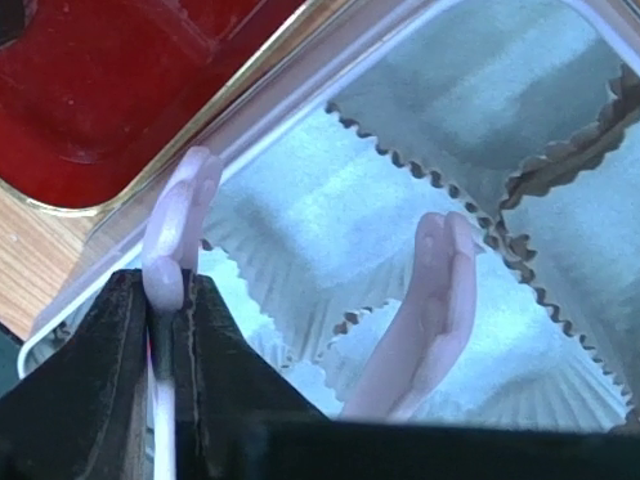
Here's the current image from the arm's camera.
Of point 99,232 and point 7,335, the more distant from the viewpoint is point 7,335.
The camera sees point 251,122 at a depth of 0.196 metres.
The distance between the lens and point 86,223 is 0.272 metres.
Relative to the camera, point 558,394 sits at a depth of 0.255 metres.
